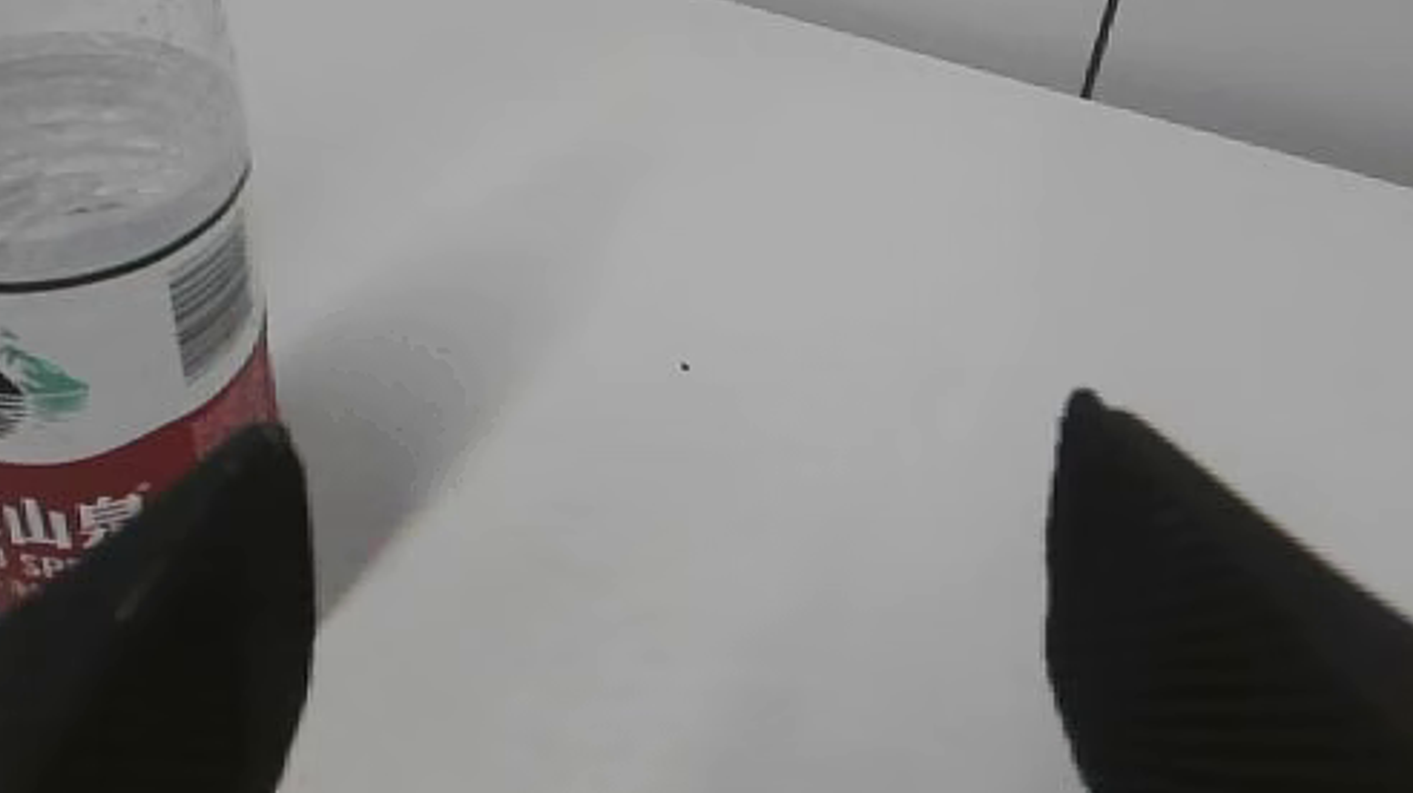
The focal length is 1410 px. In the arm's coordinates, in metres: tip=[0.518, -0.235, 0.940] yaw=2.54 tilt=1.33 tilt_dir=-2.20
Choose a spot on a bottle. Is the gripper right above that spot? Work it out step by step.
Bottle: at (44, 147)
Spot straight below the gripper: below the picture
Error right in the picture ≈ -0.091 m
Error up in the picture ≈ 0.100 m
Picture right, in the arm's axes = (cos(yaw), sin(yaw)) = (cos(2.54), sin(2.54)) = (-0.824, 0.566)
Picture up, in the arm's axes = (-sin(yaw), cos(yaw)) = (-0.566, -0.824)
Move = error right * picture right + error up * picture up = -0.091 * (-0.824, 0.566) + 0.100 * (-0.566, -0.824) = (0.018, -0.134) m
Target = tip + move = (0.518, -0.235) + (0.018, -0.134) = (0.536, -0.369) m
Distance to move = sqrt(0.018^2 + (-0.134)^2) = 0.135 m
Lined up (within 0.02 m)? 0.135 >= 0.02, so no
